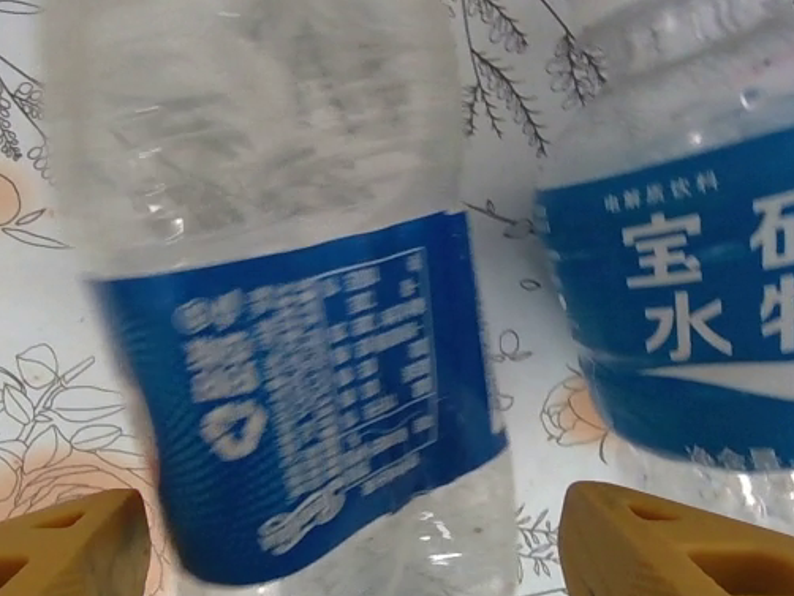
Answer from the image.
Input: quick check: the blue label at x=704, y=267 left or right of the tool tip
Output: Right
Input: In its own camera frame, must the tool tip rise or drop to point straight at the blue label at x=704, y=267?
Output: Up
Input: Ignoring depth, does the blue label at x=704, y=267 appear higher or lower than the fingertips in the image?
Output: Higher
